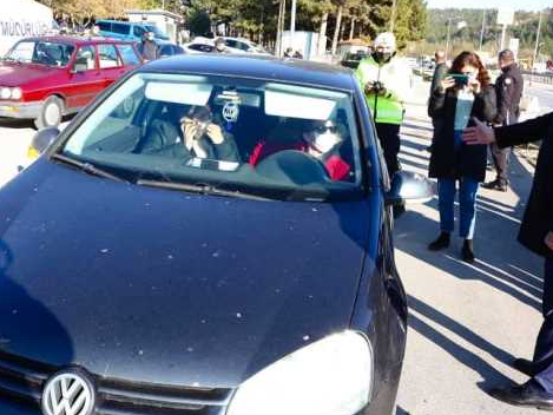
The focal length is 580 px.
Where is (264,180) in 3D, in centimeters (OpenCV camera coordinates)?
(-6, -13, 274)

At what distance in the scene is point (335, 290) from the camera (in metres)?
2.01

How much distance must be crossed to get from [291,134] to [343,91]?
1.48 feet

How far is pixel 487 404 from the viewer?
3181mm

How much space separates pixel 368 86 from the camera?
19.8ft

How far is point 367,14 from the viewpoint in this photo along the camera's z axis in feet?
202

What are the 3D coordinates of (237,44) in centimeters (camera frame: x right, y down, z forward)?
(-250, -1041, 3686)

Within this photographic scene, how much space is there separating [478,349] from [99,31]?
27.5m

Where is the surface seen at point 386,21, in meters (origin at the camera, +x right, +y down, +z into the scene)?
(11.91, -20.26, 64.06)

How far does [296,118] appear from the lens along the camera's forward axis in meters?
3.12

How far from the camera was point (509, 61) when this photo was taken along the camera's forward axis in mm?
8022

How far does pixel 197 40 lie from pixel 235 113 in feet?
109

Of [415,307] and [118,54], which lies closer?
[415,307]

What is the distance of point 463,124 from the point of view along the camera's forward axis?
5.37 meters

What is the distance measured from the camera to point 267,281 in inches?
79.4

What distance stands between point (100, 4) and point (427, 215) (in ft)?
162

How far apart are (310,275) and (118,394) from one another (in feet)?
2.57

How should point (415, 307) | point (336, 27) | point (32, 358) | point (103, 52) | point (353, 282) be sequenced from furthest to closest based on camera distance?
point (336, 27) → point (103, 52) → point (415, 307) → point (353, 282) → point (32, 358)

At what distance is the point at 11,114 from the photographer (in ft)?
31.5

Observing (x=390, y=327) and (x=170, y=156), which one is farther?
(x=170, y=156)

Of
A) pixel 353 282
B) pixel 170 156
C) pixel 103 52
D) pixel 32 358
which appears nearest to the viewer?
pixel 32 358

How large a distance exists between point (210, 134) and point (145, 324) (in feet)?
4.96

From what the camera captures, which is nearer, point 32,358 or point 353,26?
point 32,358
